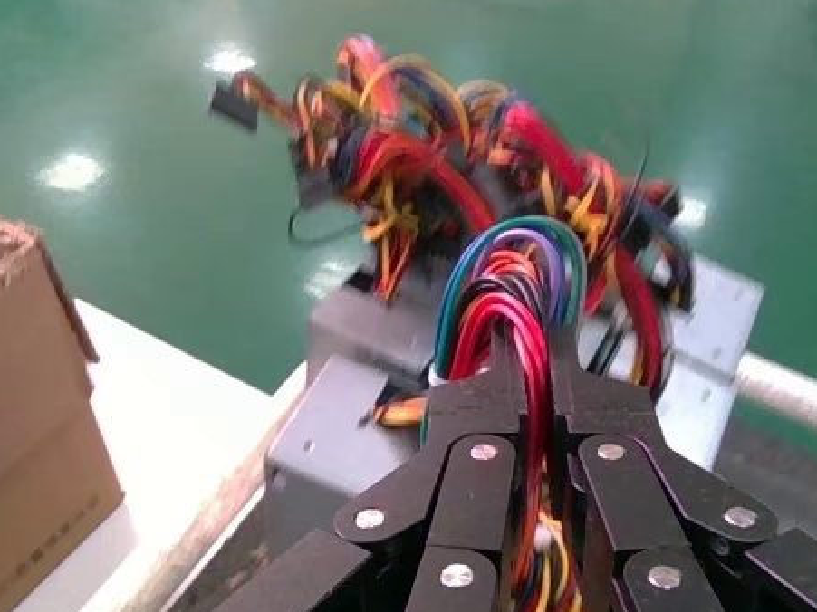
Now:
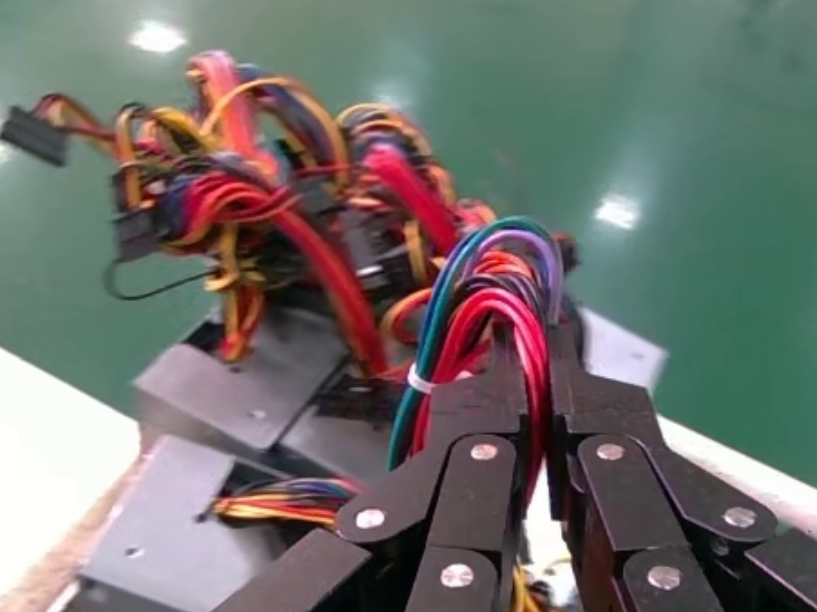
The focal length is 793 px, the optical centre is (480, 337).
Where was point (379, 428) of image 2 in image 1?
hidden
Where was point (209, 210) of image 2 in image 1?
[378, 161]
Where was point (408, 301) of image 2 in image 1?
hidden
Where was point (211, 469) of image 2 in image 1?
[369, 384]
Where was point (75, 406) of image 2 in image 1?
[211, 379]
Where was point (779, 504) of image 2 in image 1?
out of view
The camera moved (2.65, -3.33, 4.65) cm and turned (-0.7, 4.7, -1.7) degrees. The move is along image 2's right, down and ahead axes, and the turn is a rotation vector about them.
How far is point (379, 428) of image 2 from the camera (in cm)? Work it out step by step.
Match in image 1: hidden, so can't triangulate
Estimated depth: about 31.7 cm
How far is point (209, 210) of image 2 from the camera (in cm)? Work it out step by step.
Match in image 1: (378, 161)
Lens distortion: small
Without the rotation = (378, 161) rotated by (0.7, -4.7, 1.7) degrees = (316, 144)
Disparity in x = 316 - 209 = 107 px
Pixels from centre = 316 - 480 = -164 px
Depth = (focal length * move right - pixels from centre * move ahead) / disparity = (793 * 2.65 - (-164) * 4.65) / 107 = (2101.45 - (-762.6)) / 107 = 2864.05 / 107 = 26.8 cm
